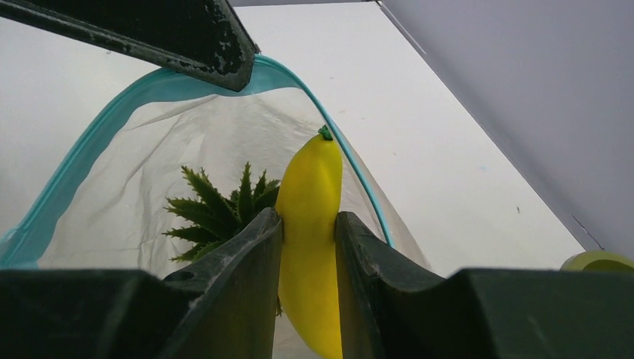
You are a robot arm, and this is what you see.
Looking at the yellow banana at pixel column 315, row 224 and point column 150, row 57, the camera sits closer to point column 150, row 57.
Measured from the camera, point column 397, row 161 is 49.6 cm away.
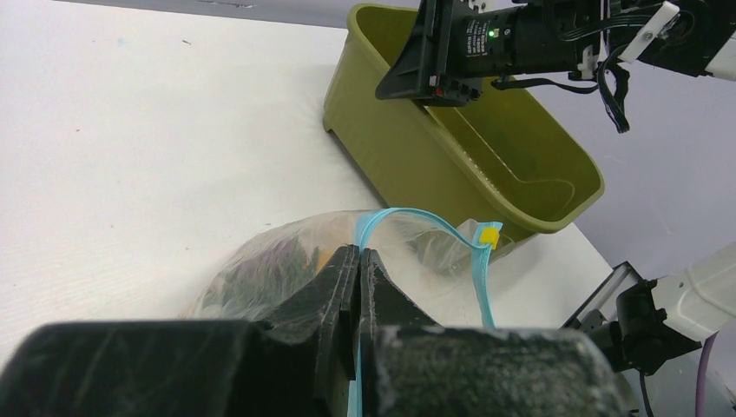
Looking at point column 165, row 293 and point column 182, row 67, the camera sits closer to point column 165, row 293.
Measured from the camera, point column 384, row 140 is 46.7 cm away.
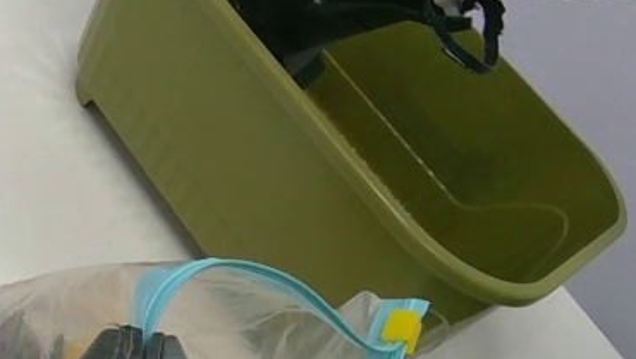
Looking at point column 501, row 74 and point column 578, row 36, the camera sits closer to point column 501, row 74.
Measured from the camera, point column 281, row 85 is 41.9 cm away.
